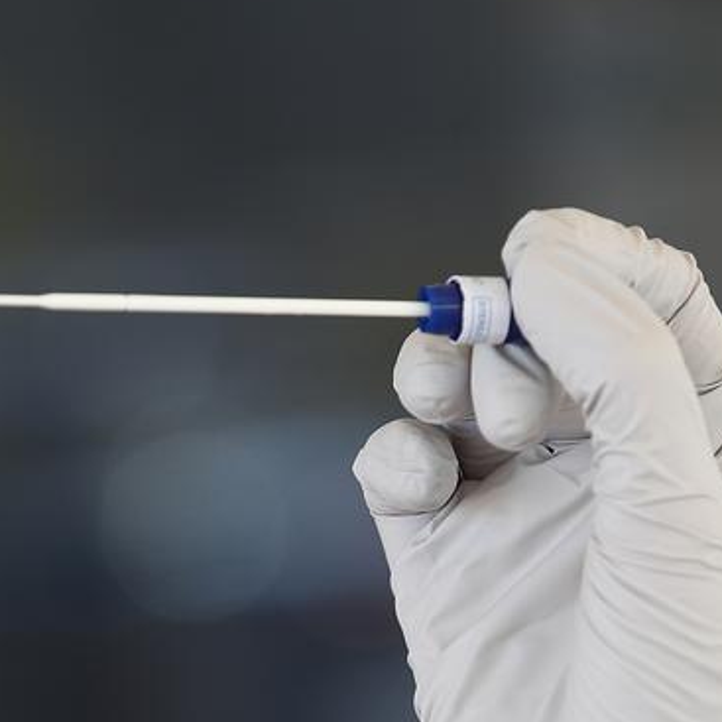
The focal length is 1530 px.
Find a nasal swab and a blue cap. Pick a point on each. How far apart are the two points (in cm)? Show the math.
Nasal swab: at (433, 305), depth ≈ 27.8 cm
Blue cap: at (453, 311), depth ≈ 28.1 cm
Difference across the image ≈ 0.4 cm
Depth difference = 28.1 - 27.8 = 0.3 cm
Total distance = √(difference across the image² + depth difference²) = √(0.4² + 0.3²) = 0.5 cm
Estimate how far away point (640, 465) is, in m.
0.280
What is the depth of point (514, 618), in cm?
32.4
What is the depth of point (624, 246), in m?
0.292
